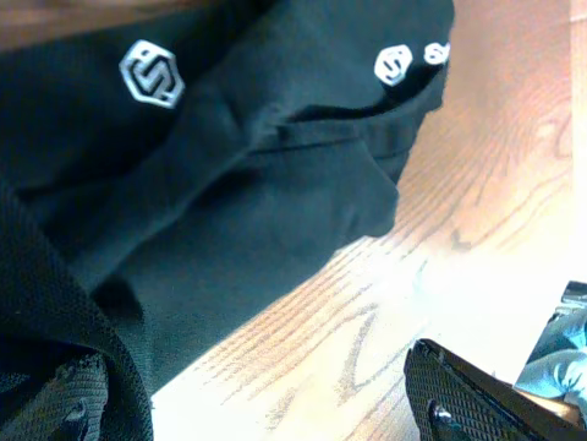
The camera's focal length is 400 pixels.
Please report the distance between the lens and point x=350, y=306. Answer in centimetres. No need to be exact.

About 25 cm

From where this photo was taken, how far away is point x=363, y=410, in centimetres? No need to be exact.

About 28 cm

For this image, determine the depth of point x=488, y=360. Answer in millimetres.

About 446 mm

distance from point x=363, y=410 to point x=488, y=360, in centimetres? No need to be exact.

About 24 cm

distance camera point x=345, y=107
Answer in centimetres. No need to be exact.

About 16 cm

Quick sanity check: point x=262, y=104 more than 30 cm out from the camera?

No

